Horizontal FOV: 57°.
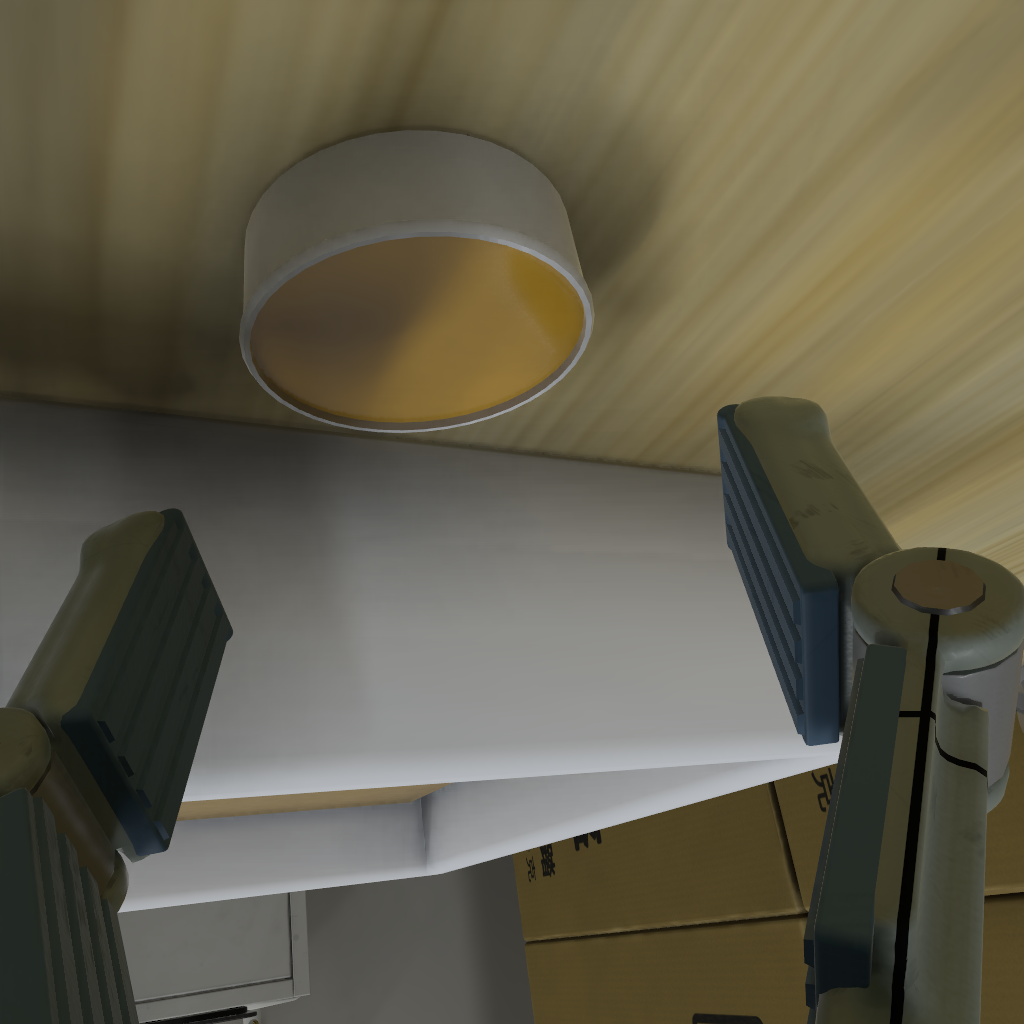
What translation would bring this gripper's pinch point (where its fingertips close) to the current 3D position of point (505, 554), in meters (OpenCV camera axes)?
(0.005, 0.003, 0.071)

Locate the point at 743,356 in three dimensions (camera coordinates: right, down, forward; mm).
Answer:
(46, -31, 188)

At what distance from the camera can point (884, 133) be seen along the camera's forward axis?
5.37 inches

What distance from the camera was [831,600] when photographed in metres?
0.092

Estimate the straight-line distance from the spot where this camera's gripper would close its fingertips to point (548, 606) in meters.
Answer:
0.073

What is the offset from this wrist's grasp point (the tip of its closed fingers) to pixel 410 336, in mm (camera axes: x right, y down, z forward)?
(-8, -32, 12)

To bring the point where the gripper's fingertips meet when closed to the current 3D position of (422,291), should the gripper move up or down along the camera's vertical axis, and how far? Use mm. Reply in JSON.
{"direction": "up", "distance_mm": 37}

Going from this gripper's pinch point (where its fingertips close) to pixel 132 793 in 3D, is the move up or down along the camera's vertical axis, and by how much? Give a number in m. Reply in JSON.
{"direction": "down", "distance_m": 0.024}

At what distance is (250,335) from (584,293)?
0.153 feet

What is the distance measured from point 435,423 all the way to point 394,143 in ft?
0.167

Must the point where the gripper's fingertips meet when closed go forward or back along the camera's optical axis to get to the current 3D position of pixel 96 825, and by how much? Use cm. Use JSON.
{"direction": "back", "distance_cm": 2.6}

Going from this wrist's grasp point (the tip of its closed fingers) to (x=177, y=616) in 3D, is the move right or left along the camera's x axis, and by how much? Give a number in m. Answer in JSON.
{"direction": "left", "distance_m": 0.036}

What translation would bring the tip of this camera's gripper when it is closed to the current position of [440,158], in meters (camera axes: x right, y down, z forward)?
(-0.002, -0.052, -0.005)

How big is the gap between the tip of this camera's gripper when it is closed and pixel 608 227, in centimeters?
5.9

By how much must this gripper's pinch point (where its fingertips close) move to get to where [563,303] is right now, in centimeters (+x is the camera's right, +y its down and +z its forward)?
(1.4, -3.6, 0.9)

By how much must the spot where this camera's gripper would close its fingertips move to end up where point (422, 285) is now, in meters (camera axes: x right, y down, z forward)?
(-0.005, -0.037, 0.001)

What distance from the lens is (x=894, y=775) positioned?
71 mm

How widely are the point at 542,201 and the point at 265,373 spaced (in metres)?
0.048

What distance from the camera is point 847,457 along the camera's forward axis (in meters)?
0.241

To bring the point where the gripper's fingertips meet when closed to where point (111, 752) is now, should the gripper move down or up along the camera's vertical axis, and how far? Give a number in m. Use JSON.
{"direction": "down", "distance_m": 0.019}
